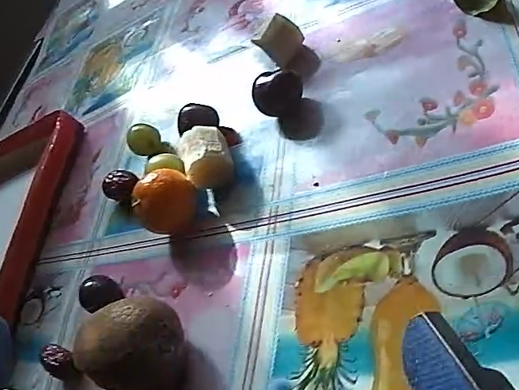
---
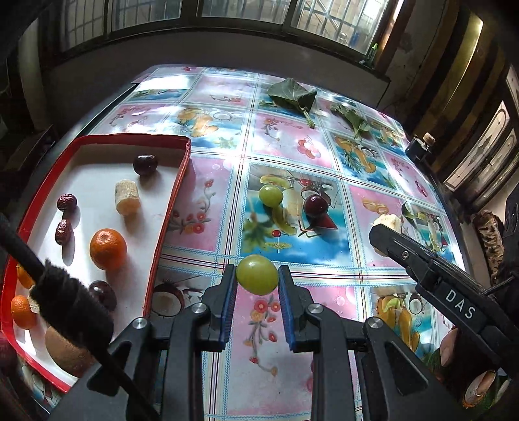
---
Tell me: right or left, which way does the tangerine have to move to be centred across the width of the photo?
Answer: right
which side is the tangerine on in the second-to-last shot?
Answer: left
